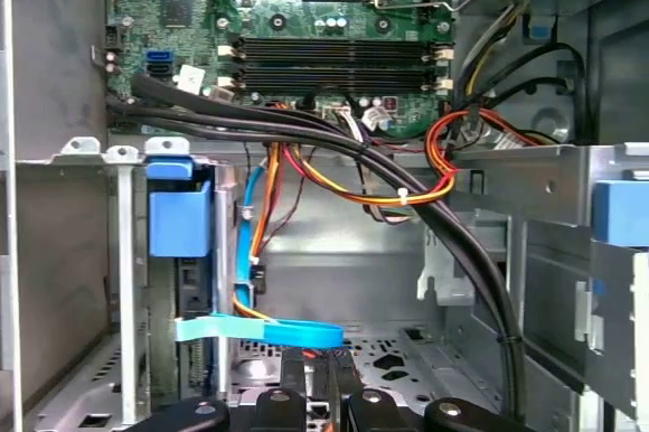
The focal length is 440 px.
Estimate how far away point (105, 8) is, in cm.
30.9
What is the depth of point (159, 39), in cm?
31.0
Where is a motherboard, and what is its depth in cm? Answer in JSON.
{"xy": [250, 11], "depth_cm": 31.1}
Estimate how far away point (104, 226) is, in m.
0.320
